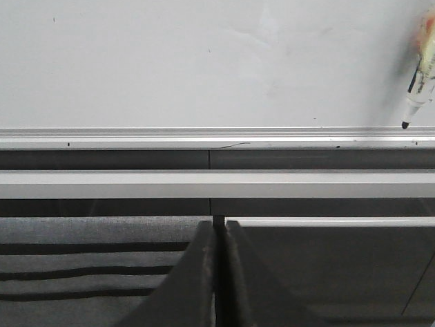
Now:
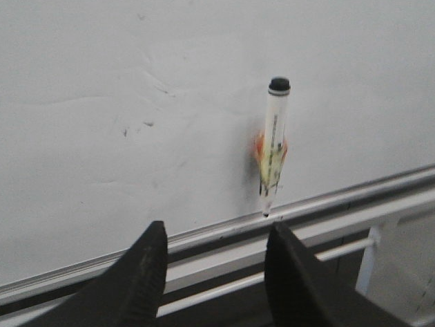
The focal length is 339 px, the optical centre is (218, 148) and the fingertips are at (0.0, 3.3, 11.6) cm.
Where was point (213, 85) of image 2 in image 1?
out of view
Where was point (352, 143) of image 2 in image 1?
out of view
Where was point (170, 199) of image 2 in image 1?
[298, 76]
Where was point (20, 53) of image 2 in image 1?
out of view
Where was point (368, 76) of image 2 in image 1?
out of view
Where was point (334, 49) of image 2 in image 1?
out of view
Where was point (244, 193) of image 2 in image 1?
[382, 96]
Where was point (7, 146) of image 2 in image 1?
out of view
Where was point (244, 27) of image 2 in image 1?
out of view
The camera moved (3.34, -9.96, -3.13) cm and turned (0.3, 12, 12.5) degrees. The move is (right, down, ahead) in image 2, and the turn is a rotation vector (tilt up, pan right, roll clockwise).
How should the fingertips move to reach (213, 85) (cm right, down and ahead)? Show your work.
In image 1: out of view, so can't triangulate
Estimated depth ≈ 24.4 cm
Right of the camera = (x - centre x) * depth / focal length = (213 - 218) * 24.4 / 339 = -0.4 cm
Down from the camera = (y - centre y) * depth / focal length = (85 - 148) * 24.4 / 339 = -4.5 cm
Offset = (right, down, depth) - fingertips = (-0.4, -4.5, 24.4) - (0.0, 3.3, 11.6) = (-0.4, -7.8, 12.8) cm
Between the fingers? no
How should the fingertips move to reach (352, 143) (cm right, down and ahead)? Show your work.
In image 1: out of view, so can't triangulate
Estimated depth ≈ 32.0 cm
Right of the camera ≈ 12.5 cm
Down from the camera ≈ -0.5 cm
Offset = (right, down, depth) - fingertips = (12.5, -0.5, 32.0) - (0.0, 3.3, 11.6) = (12.5, -3.8, 20.4) cm
Between the fingers? no
